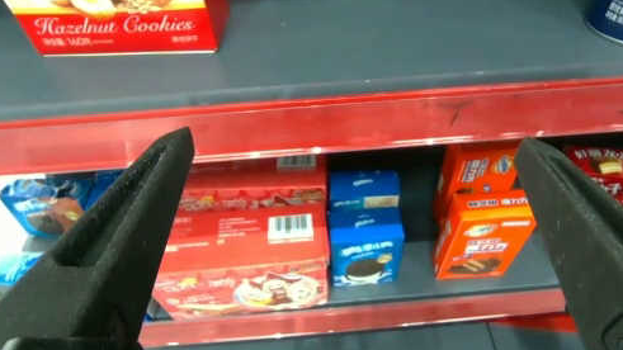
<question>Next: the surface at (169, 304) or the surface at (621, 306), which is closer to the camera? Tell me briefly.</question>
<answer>The surface at (621, 306) is closer.</answer>
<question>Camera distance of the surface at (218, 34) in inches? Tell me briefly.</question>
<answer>Maybe 13.0 inches.</answer>
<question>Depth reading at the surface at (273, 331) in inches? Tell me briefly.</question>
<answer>It's about 25.2 inches away.</answer>
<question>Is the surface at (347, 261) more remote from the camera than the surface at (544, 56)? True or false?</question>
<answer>True</answer>
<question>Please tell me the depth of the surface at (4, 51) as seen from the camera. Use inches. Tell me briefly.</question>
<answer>Around 13.6 inches.</answer>
